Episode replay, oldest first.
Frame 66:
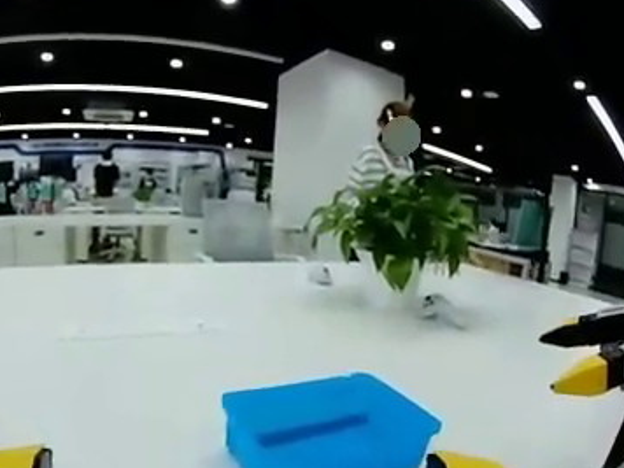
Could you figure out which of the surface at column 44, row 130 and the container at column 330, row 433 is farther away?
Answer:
The surface at column 44, row 130, by depth.
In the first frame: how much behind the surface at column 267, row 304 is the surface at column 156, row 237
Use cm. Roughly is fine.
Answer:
By about 207 cm.
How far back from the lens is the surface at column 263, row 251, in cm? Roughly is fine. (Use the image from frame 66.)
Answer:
Roughly 228 cm.
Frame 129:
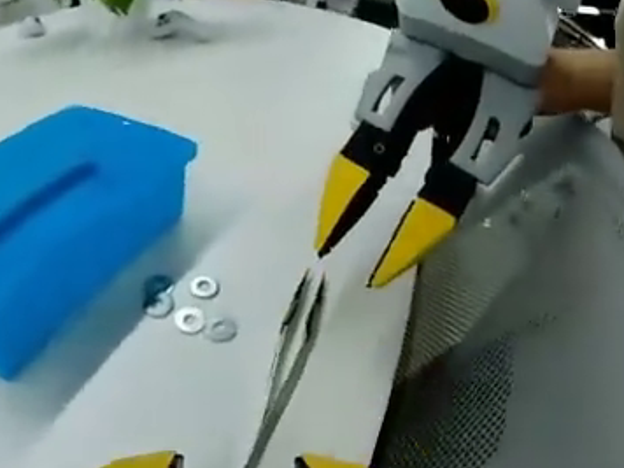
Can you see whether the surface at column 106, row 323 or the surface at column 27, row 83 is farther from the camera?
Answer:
The surface at column 27, row 83 is further.
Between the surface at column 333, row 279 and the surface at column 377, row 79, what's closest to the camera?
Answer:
Looks like the surface at column 377, row 79.
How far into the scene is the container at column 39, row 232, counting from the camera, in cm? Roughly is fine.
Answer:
That's 19 cm.
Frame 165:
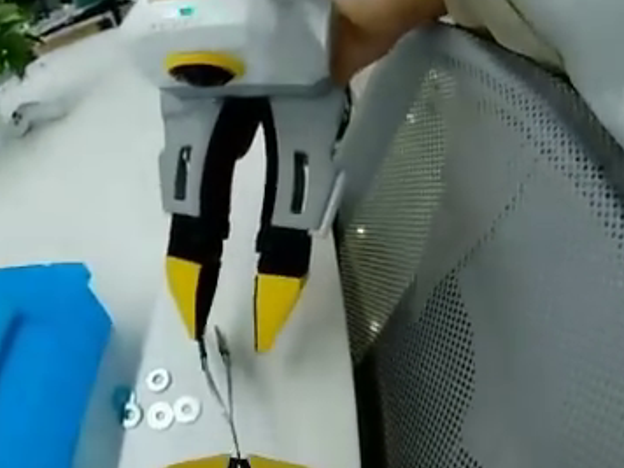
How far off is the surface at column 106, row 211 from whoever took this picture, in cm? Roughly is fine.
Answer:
The surface at column 106, row 211 sits about 32 cm away.
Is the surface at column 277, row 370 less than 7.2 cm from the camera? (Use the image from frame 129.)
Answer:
No
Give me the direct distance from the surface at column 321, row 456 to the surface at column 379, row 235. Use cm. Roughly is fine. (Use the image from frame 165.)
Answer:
It's about 16 cm.
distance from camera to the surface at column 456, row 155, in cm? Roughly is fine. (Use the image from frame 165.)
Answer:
22 cm or so.
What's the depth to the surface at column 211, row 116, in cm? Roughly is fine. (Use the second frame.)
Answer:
Somewhere near 36 cm.
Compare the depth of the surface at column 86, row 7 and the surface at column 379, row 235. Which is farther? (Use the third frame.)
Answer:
The surface at column 86, row 7, it's more distant.
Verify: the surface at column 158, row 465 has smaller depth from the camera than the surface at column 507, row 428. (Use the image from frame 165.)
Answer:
No
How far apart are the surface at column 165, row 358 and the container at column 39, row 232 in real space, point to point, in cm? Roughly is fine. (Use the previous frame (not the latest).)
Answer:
Best guess: 12 cm.
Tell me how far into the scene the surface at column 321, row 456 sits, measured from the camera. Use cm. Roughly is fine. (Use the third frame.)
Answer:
That's 17 cm.
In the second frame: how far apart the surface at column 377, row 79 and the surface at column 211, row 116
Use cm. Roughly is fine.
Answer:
It's about 23 cm.
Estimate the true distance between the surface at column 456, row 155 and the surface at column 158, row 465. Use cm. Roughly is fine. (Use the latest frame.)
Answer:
About 25 cm.
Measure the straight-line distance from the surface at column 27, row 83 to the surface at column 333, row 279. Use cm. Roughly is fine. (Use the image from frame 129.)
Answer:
Around 48 cm.
